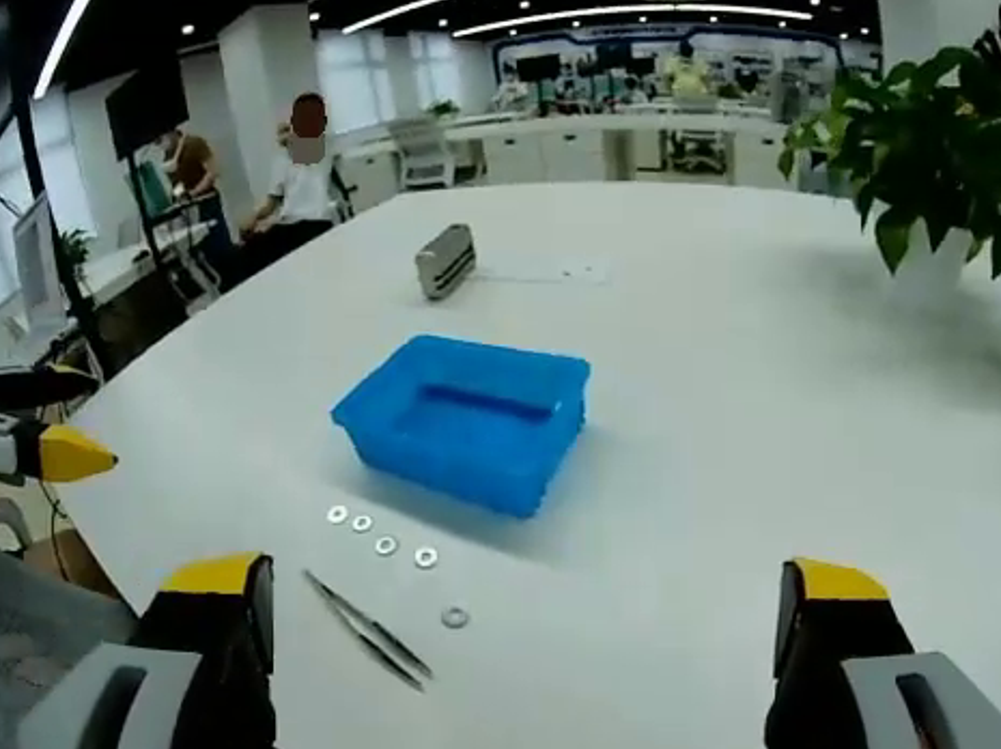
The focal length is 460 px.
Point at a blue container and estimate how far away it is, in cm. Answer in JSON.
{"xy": [476, 422], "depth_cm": 39.4}
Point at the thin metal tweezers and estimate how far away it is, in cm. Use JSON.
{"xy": [390, 653], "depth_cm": 22.2}
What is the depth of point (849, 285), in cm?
52.9
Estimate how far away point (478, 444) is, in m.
0.383
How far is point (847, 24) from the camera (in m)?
3.268
